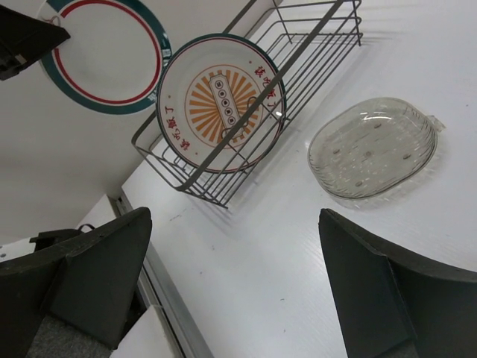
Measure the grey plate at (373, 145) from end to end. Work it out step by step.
Actual span ≈ 14.8 cm
Opposite edges: (318, 181), (423, 114)
Span in pixels = √((423 − 318)² + (181 − 114)²) = 125 px
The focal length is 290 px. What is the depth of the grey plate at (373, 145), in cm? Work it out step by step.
Distance from the camera = focal length × actual span / span in pixels = 290 × 14.8 / 125 = 34.3 cm
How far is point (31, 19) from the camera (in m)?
0.335
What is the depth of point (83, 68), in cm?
39.3
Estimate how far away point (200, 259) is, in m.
0.445
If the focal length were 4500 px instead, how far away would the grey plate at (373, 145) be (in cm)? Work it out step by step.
Distance from the camera = focal length × actual span / span in pixels = 4500 × 14.8 / 125 = 532.8 cm
